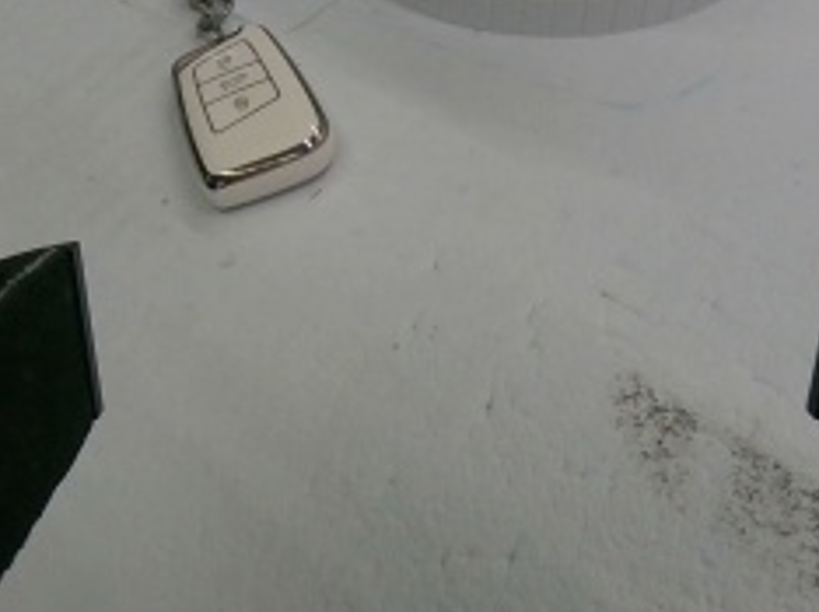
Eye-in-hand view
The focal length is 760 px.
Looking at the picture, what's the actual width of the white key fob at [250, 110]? 3.6 centimetres
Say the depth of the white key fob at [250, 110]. 22.0 centimetres
